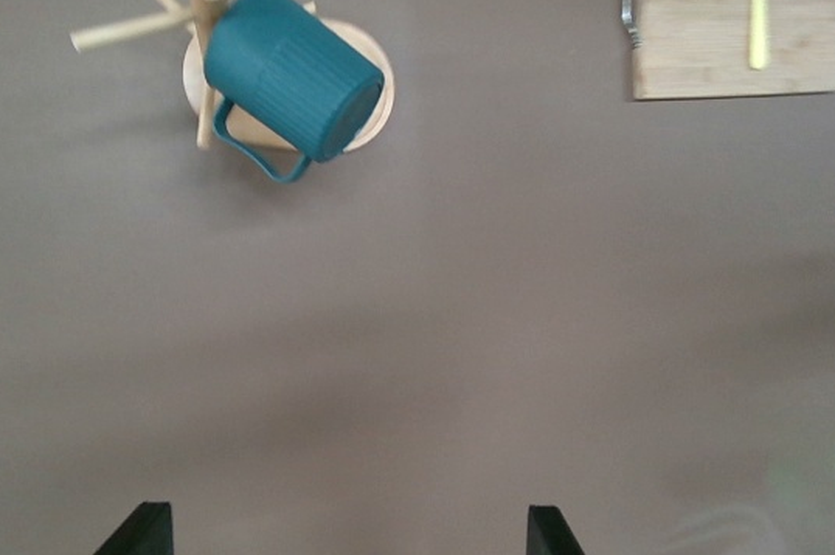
[request] How much more must the gripper move forward for its fingers to be level with the cup at (292,65)?
A: 233 millimetres
B: 813 millimetres
C: 435 millimetres
[reply] A
[request] If the gripper were to line up with the cup at (292,65), would it shift left or right?
A: right
B: left
[reply] B
[request] wrist cam says up or down from the tool axis for the cup at (292,65)?
A: down
B: up
[reply] B
